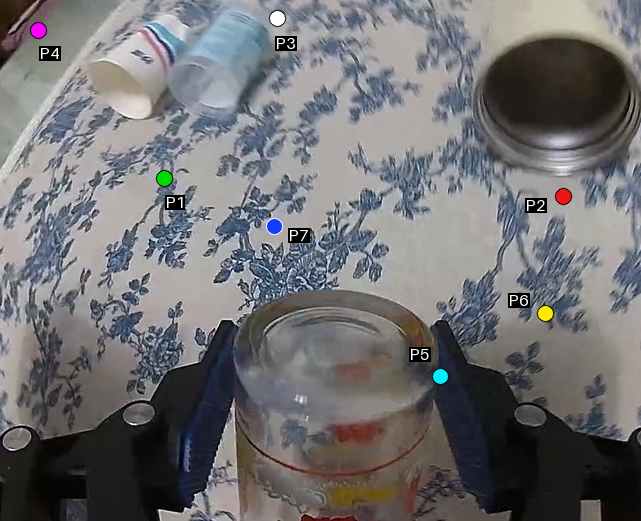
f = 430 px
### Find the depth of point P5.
4.0in

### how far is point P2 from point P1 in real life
10.6in

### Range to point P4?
26.4in

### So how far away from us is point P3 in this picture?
14.1in

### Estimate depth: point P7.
9.9in

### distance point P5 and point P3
14.5in

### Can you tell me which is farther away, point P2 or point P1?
Point P1

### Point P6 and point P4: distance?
39.4in

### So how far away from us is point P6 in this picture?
7.3in

